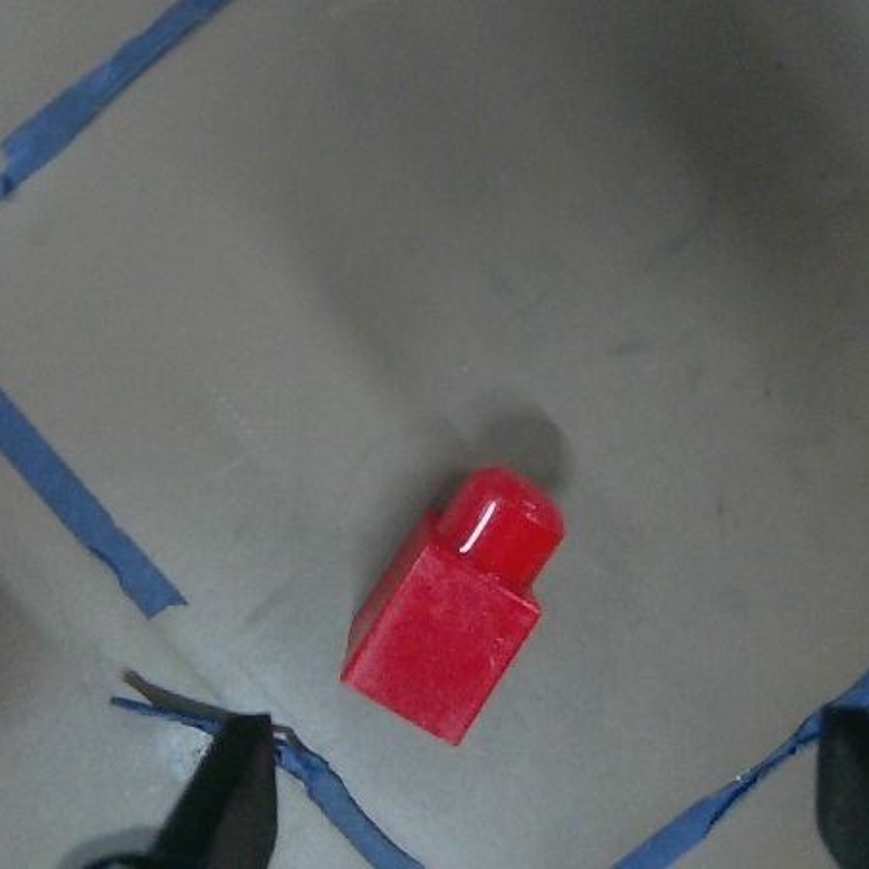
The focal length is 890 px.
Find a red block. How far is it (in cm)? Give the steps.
Location: (454, 618)
Endpoints: (388, 710), (533, 485)
Size in the image = √((533 - 388)² + (710 - 485)²) = 268 px
Actual size ≈ 5.9 cm
Depth = focal length × actual size / size in the image = 890 × 5.9 / 268 = 19.6 cm
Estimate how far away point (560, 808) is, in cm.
23.8
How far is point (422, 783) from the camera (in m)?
0.23
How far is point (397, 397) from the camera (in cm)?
22.1
